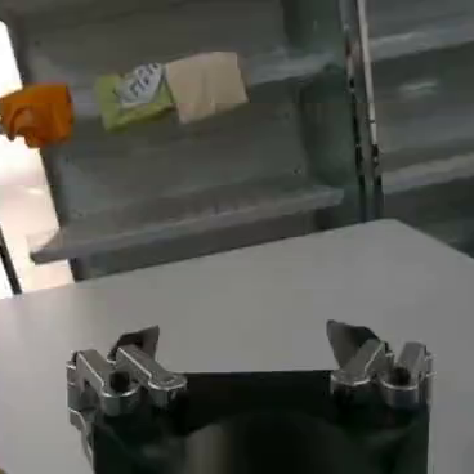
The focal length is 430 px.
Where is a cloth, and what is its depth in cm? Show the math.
Pixel: (202, 76)
Edges: (173, 94), (241, 75)
Size in pixels = sqrt((241 - 173)^2 + (94 - 75)^2) = 71 px
Actual size ≈ 18.4 cm
Depth = focal length * actual size / size in pixels = 430 * 18.4 / 71 = 111.4 cm
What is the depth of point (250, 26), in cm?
144.7
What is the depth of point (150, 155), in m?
1.504
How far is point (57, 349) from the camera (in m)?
0.455
